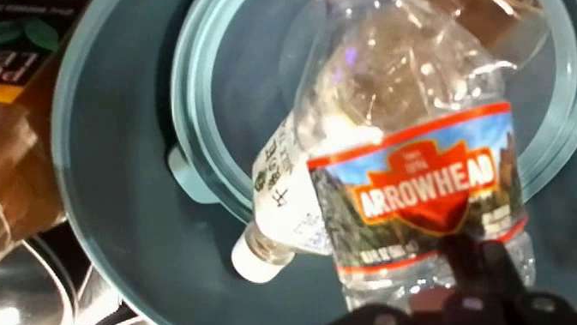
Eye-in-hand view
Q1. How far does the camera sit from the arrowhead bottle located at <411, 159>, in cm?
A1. Around 16.5 cm.

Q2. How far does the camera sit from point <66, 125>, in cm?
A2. Around 27.0 cm.

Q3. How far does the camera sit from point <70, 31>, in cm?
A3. Around 32.1 cm.

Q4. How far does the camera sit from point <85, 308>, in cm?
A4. Around 42.0 cm.

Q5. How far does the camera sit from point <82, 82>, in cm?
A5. Around 26.4 cm.

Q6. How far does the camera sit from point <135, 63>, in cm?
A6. Around 30.3 cm.

